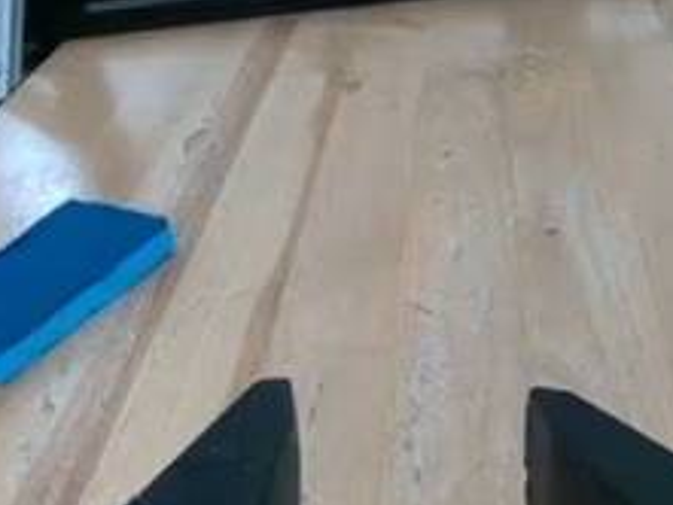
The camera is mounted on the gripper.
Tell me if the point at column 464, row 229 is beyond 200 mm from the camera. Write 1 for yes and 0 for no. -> 1
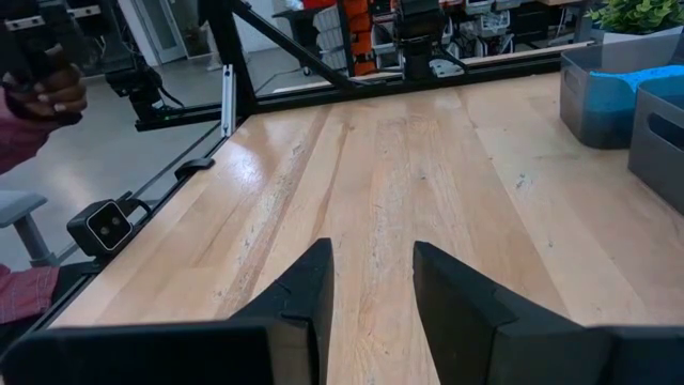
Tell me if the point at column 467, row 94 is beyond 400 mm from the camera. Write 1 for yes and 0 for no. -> 1
